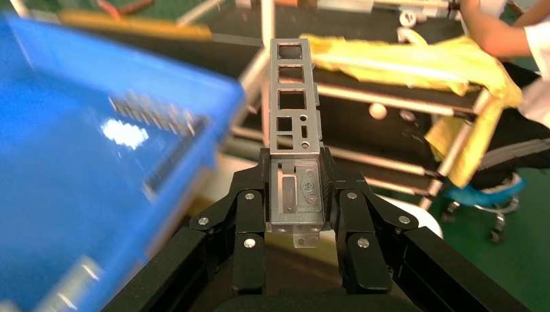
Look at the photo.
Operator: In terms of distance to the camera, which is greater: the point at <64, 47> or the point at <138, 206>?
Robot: point at <64, 47>
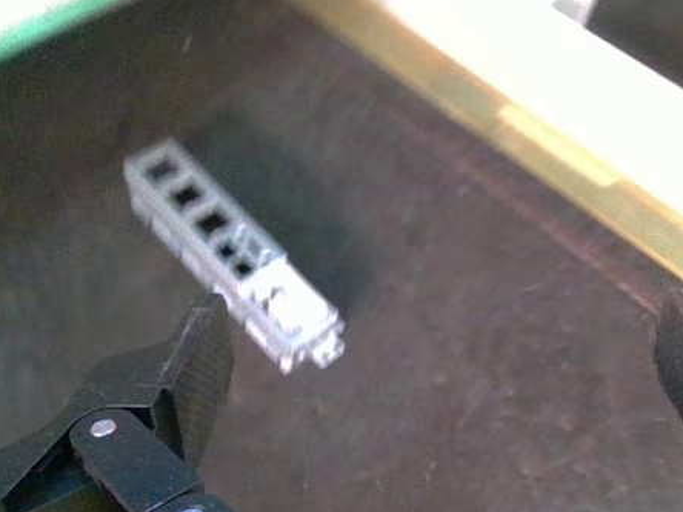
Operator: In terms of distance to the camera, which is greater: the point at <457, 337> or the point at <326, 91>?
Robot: point at <326, 91>
